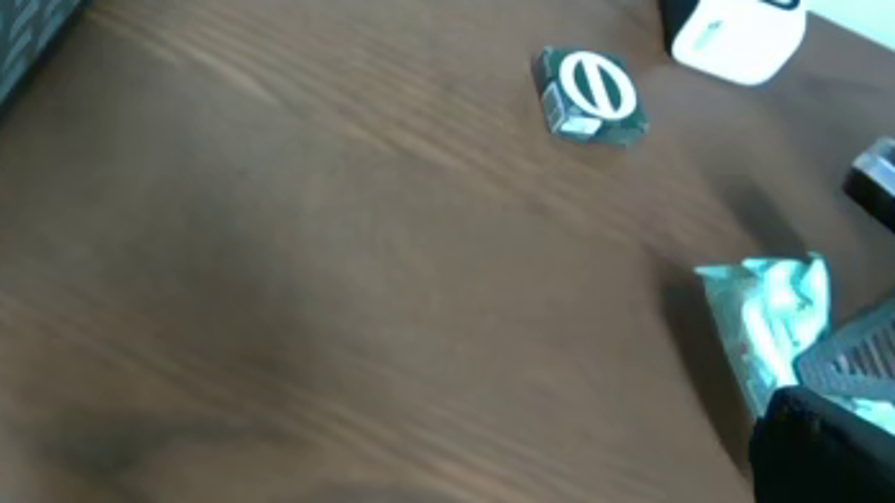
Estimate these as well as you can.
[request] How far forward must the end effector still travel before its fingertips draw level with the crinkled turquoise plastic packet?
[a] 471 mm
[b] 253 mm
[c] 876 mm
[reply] b
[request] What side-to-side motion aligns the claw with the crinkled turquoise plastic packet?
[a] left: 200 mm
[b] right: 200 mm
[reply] b
